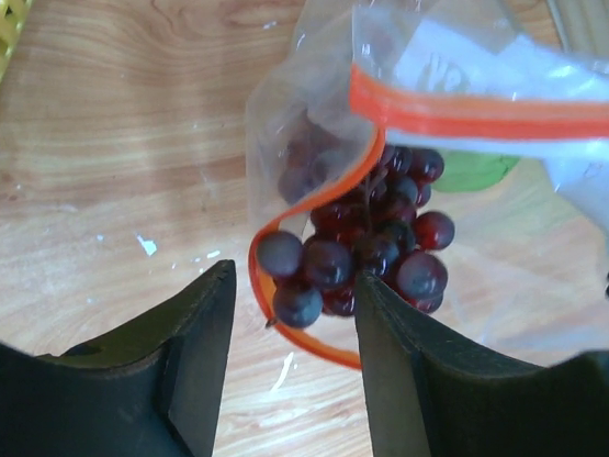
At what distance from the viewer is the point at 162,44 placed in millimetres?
248

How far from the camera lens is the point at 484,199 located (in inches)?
14.07

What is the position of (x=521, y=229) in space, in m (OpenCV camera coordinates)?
(0.191, 0.000, 0.379)

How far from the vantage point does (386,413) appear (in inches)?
3.62

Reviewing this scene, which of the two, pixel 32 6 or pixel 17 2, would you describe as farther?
pixel 32 6

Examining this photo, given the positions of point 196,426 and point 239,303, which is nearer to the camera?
point 196,426

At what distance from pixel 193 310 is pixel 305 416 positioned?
0.267 meters

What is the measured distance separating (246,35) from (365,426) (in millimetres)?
310

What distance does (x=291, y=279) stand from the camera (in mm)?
180

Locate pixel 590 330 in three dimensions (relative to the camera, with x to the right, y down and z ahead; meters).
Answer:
(0.292, 0.104, 0.440)

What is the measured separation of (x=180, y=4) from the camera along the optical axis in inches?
9.76

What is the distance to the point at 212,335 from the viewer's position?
10.8cm

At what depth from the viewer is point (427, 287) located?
0.537ft

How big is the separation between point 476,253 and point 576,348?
18.0 centimetres

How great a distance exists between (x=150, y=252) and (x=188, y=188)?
46 mm

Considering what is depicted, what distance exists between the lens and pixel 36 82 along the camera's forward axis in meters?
0.229

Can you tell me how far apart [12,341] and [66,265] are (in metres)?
0.054

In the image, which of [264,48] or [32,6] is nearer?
[32,6]

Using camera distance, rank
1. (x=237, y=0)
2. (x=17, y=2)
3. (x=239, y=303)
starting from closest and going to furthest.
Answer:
1. (x=17, y=2)
2. (x=237, y=0)
3. (x=239, y=303)

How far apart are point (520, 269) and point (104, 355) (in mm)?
392

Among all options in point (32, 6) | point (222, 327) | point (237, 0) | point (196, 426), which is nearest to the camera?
point (196, 426)

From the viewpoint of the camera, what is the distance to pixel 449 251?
35.4 centimetres

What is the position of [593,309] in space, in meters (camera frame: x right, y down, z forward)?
(0.292, 0.082, 0.435)
